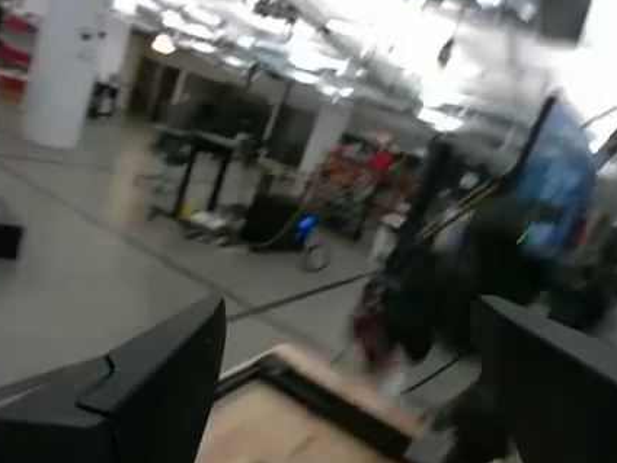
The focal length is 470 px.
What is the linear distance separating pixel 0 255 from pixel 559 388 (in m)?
3.364

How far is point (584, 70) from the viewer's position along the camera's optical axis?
4.318 metres

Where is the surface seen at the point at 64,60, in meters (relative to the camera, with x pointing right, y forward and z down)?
(-2.795, 5.374, -1.962)

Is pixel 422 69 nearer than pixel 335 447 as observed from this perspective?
No

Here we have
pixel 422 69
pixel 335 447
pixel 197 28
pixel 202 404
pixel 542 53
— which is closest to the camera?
pixel 202 404

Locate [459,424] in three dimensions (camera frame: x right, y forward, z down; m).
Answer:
(0.229, 0.711, 0.293)

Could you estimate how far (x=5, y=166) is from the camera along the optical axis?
15.192 feet

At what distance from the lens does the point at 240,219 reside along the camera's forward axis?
515.8 centimetres

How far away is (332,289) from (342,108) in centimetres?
225.5

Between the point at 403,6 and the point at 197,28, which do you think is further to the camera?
the point at 197,28

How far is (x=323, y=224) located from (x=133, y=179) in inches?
96.07

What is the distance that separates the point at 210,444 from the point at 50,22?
5.967m

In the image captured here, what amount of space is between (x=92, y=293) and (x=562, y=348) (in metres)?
3.098

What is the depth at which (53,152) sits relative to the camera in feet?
18.524

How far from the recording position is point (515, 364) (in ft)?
0.294

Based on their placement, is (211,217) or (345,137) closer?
(211,217)

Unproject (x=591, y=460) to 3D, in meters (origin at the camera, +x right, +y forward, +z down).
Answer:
(0.043, 0.070, 0.035)

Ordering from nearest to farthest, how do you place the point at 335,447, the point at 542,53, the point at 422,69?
the point at 335,447 < the point at 542,53 < the point at 422,69

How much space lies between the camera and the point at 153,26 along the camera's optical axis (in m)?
5.802

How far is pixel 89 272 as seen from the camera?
309.0 centimetres

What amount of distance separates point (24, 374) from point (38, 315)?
543 mm

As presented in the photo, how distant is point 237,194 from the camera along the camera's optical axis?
553.9 centimetres

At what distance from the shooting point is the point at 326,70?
552.6 cm
